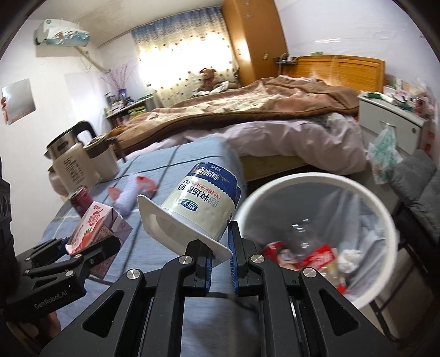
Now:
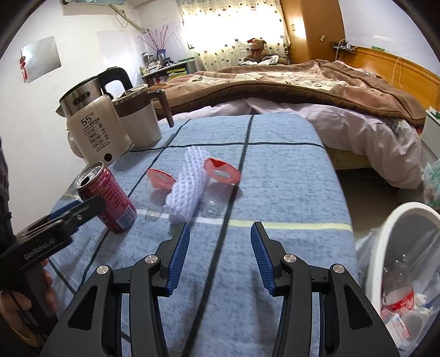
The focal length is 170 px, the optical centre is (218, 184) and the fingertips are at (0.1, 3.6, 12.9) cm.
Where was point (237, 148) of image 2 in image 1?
[162, 170]
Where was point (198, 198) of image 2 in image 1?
[133, 200]
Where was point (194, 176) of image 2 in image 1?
[132, 188]
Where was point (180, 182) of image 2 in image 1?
[123, 192]
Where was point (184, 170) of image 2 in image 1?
[126, 186]
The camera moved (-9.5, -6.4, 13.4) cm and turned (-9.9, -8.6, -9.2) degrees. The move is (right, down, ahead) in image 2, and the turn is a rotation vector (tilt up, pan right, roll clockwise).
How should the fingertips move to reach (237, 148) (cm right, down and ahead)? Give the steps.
Same point in image 1: (162, 170)
Lens distortion: too large to triangulate
Depth by eye ≈ 26.9 cm
Right of the camera = (x - centre x) · depth / focal length = (237 - 218) · 26.9 / 170 = 3.0 cm
Down from the camera = (y - centre y) · depth / focal length = (148 - 184) · 26.9 / 170 = -5.7 cm
Offset = (right, down, depth) - fingertips = (3.0, -5.7, 26.9) - (0.1, 3.6, 12.9) = (2.9, -9.3, 14.0) cm
Would closing now pinch that exact spot? no
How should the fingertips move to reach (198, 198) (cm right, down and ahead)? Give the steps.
Same point in image 1: (133, 200)
Lens distortion: small
Corrected for the turn = (133, 200) rotated by (9.9, 8.6, 9.2) degrees = (163, 159)
Parallax in y = 159 - 198 = -39 px
Pixels from centre = 159 - 184 = -25 px
Depth = (focal length · move down - pixels from centre · move ahead) / parallax = (170 · (-6.4) - (-25) · 13.4) / (-39) = (-1088 - (-335)) / (-39) = -753 / (-39) = 19.3 cm
Right of the camera = (x - centre x) · depth / focal length = (198 - 218) · 19.3 / 170 = -2.3 cm
Down from the camera = (y - centre y) · depth / focal length = (198 - 184) · 19.3 / 170 = 1.6 cm
Offset = (right, down, depth) - fingertips = (-2.3, 1.6, 19.3) - (0.1, 3.6, 12.9) = (-2.4, -2.0, 6.4) cm
Would closing now pinch that exact spot? no
